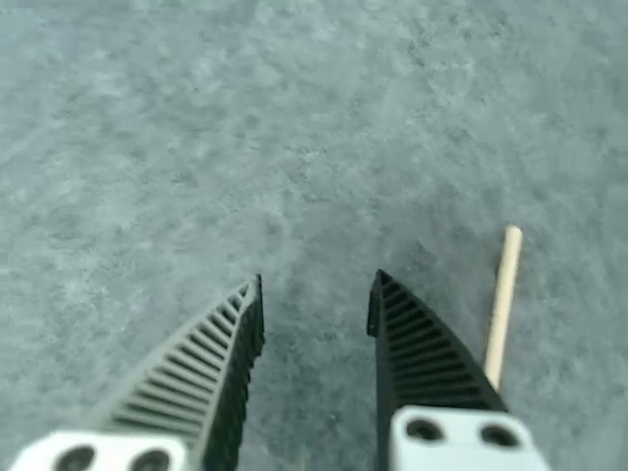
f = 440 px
Q1. Depth reading at the spot at pixel 546,377? Give it in inches. Number only.
A1. 6.8

Q2. Guess how far the spot at pixel 611,16 is from the lens. Give it in inches. Number only.
A2. 7.6

Q3. I'd like the distance from the camera to the spot at pixel 516,196. Give it in inches. Number only.
A3. 6.9

Q4. Depth estimate for the spot at pixel 273,378, please. Give it in inches. Number only.
A4. 5.9

